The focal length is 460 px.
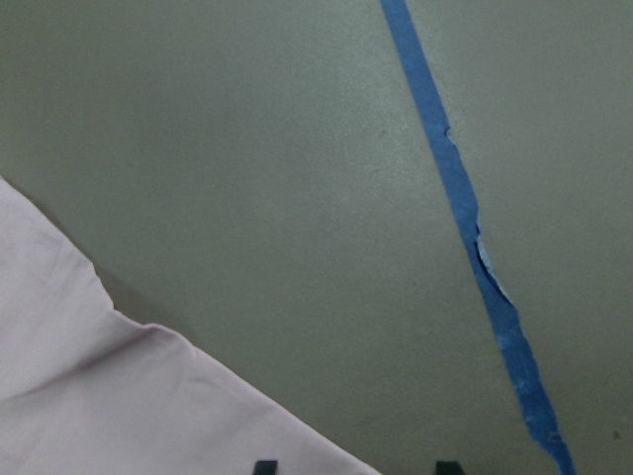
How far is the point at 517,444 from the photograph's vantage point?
153 millimetres

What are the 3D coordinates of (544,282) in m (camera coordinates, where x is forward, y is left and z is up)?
(0.164, -0.081, -0.017)

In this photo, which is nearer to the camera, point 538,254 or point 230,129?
point 538,254

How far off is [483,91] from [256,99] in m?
0.09

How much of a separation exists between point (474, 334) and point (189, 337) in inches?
4.19

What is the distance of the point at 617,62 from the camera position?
0.18 m

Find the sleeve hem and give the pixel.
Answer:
(219, 383)

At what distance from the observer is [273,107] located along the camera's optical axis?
196mm

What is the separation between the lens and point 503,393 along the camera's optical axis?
0.16 meters

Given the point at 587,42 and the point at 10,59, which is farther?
the point at 10,59

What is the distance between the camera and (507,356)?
15.9 centimetres

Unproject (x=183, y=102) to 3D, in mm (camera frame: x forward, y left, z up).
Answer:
(203, 60, 59)

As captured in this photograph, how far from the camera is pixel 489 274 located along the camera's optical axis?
0.17 meters

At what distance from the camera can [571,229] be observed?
16.7cm

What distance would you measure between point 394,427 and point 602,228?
0.339 feet

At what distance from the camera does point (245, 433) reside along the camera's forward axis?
16.6 cm

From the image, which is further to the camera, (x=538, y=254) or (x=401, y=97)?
(x=401, y=97)

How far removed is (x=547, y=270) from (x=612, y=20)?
108mm
